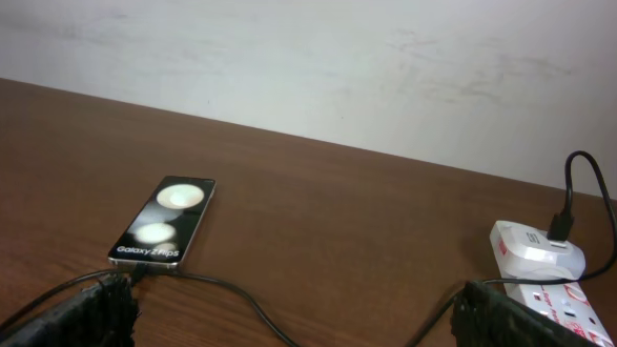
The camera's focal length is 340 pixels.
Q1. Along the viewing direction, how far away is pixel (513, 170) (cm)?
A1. approximately 58.2 cm

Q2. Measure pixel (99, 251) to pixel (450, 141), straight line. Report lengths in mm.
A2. approximately 534 mm

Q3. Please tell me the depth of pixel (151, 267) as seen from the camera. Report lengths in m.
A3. approximately 0.318 m

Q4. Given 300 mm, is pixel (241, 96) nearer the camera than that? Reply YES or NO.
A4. NO

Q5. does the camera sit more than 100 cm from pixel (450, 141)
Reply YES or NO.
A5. NO

